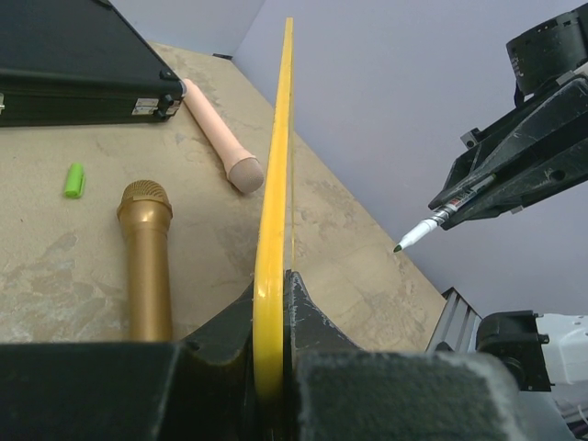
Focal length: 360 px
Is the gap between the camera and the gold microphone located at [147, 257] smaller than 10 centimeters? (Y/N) N
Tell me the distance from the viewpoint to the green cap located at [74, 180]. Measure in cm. ~33.6 centimeters
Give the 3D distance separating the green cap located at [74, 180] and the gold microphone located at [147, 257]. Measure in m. ~0.114 meters
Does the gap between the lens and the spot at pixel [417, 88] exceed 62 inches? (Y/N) N
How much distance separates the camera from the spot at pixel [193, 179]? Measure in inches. ~18.1 inches
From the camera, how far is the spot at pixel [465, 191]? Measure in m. ~0.253 meters
